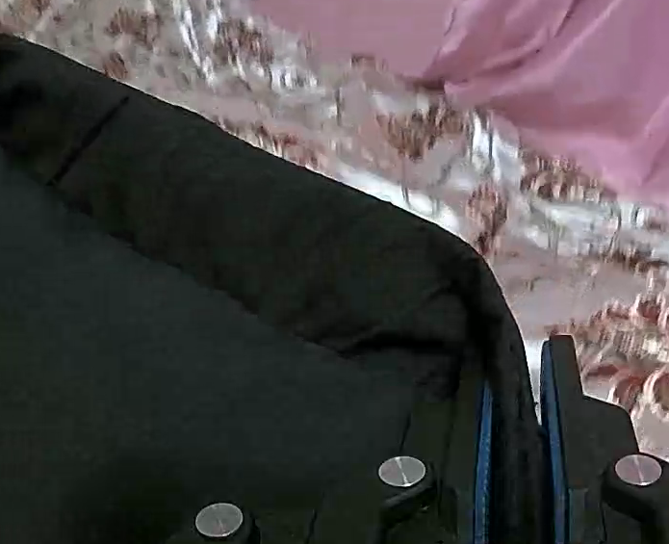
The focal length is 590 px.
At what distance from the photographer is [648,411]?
0.36 metres

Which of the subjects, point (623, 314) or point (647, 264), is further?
point (647, 264)

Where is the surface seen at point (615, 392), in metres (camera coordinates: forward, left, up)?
(0.377, -0.191, -0.089)

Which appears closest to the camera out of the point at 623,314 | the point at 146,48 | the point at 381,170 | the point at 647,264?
the point at 623,314

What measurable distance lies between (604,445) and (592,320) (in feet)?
1.36

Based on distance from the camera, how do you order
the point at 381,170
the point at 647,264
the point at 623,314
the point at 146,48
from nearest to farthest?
the point at 623,314, the point at 381,170, the point at 647,264, the point at 146,48

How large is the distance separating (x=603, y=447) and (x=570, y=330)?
39.8cm

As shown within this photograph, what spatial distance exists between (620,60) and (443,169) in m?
0.51

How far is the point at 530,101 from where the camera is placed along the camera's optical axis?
1.06 metres

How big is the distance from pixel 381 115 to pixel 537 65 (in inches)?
14.09

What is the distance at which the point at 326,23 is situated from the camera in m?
1.30

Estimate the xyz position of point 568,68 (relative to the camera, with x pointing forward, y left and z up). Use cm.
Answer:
(99.6, -42.5, 37.9)

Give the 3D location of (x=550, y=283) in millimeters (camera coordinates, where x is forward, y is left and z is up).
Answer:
(514, -194, -12)

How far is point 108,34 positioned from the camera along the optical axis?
3.362 ft

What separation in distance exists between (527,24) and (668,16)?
0.27 metres

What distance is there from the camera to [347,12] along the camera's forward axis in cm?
126.8

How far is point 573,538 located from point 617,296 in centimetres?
47.3

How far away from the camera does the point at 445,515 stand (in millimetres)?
73

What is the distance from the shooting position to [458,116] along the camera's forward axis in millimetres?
864

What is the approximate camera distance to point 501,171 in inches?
33.99

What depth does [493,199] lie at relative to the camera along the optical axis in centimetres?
64.0

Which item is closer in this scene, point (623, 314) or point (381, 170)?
point (623, 314)

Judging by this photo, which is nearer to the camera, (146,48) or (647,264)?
(647,264)
